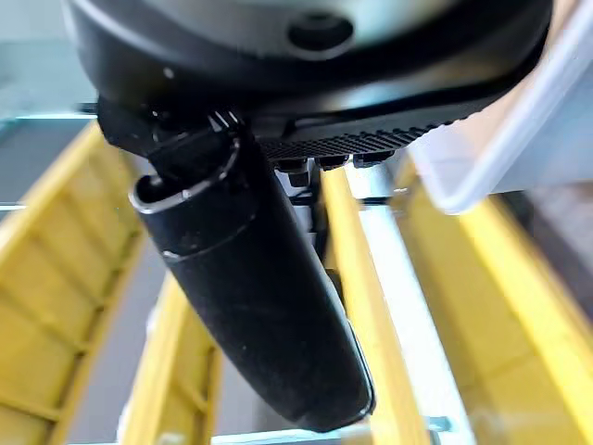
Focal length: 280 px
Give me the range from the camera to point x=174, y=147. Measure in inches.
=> 2.2 inches.
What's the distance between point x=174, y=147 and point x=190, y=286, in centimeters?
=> 3.2 centimeters.
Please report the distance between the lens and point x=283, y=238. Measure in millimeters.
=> 66 millimeters.
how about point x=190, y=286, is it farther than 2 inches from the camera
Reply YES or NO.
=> YES.
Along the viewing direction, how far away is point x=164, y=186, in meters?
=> 0.060 meters.
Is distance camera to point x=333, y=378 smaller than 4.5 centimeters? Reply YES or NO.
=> NO.
